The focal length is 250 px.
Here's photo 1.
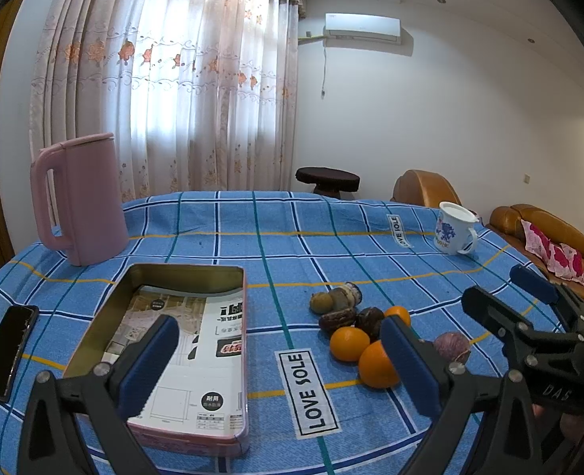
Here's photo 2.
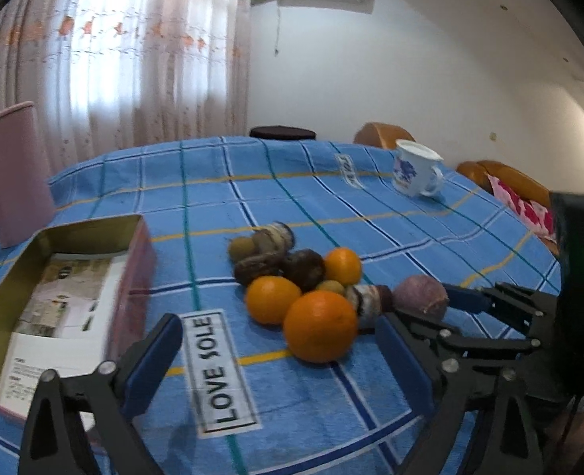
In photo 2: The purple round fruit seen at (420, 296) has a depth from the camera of 0.147m.
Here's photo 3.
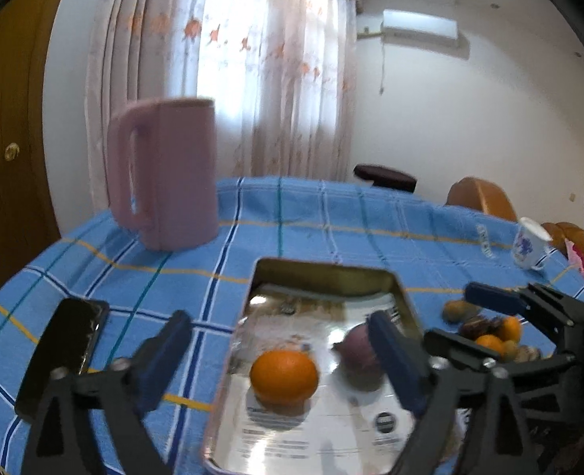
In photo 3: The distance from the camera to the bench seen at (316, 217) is 0.427m.
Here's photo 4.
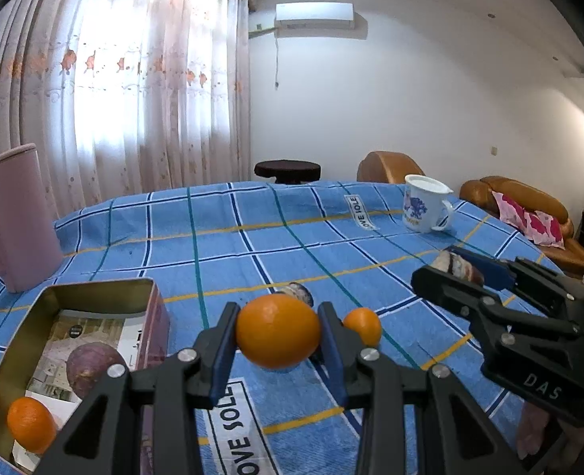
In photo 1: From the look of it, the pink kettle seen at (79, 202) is 0.269m from the camera.
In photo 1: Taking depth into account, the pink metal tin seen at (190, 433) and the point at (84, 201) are 0.365m apart.
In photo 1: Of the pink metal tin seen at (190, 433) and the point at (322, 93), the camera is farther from the point at (322, 93).
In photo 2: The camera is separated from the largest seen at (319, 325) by 0.129m.
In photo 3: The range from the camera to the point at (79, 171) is 0.534m.
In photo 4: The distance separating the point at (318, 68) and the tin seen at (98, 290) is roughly 2.641m.
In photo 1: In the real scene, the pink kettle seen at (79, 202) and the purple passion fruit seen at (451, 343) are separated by 0.520m, point to point.
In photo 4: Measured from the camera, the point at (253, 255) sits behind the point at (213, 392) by 0.267m.
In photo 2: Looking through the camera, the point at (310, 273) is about 0.191m away.
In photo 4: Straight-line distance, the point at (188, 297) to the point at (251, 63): 2.706m.
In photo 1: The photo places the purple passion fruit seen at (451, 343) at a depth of 0.183m.
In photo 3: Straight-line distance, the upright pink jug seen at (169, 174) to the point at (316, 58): 1.818m.
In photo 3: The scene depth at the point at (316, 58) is 1.503m.
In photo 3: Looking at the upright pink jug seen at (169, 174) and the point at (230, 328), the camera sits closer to the point at (230, 328).
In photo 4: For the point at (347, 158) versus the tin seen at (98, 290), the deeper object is the point at (347, 158).
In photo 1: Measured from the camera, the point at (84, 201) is 0.277m away.
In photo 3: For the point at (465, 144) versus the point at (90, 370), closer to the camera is the point at (90, 370).
